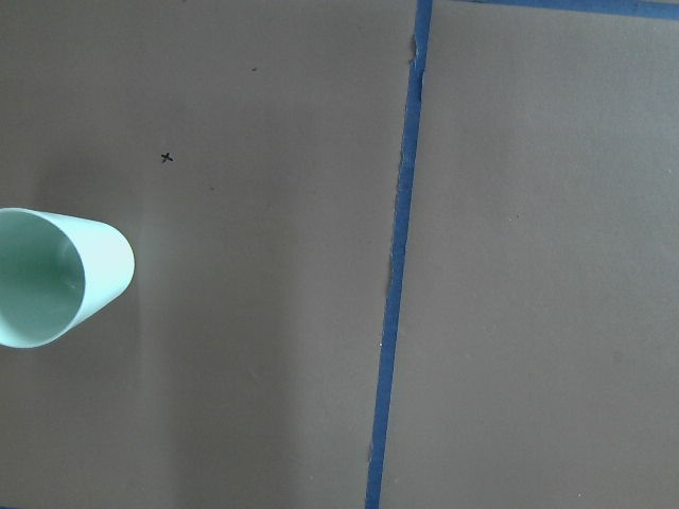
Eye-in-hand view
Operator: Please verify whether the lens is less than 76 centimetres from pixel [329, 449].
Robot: Yes
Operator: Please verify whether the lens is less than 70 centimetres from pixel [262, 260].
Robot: Yes
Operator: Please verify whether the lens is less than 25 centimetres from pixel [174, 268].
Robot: No
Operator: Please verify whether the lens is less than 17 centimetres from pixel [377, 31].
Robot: No
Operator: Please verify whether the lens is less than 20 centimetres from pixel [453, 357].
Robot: No
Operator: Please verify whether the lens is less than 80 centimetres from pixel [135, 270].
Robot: Yes
